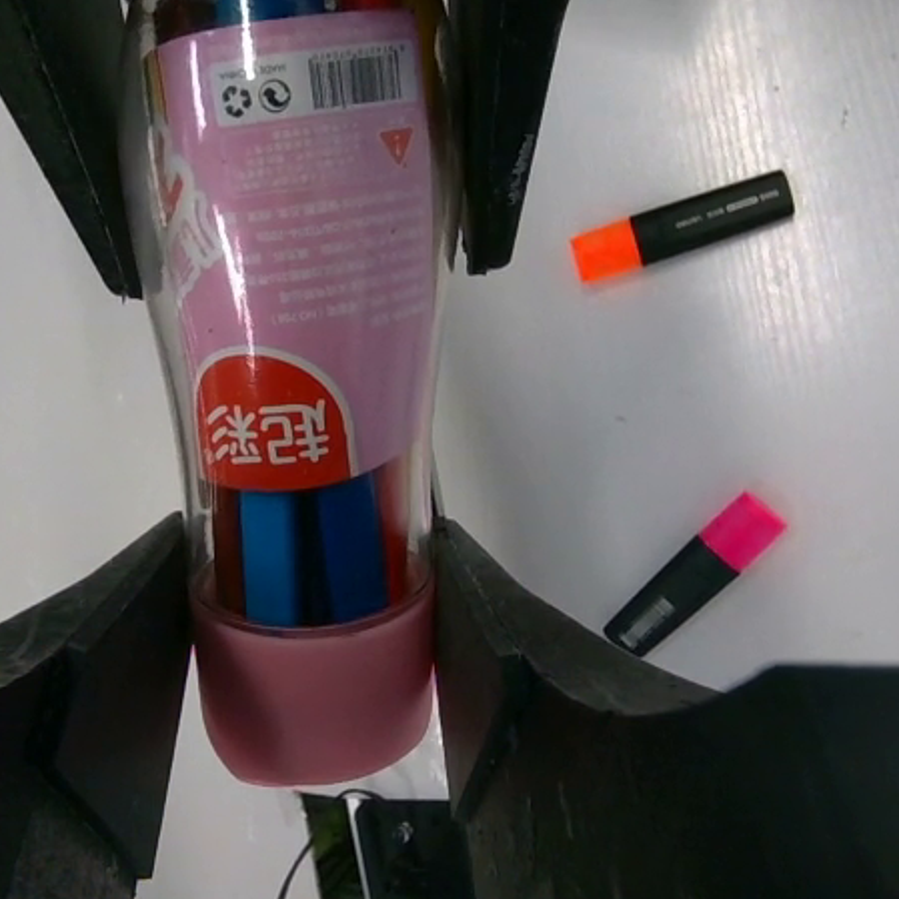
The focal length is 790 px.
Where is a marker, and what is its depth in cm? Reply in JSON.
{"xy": [747, 527], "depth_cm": 38.2}
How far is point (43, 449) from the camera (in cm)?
61.6
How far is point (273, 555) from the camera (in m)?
0.114
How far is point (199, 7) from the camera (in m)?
0.091
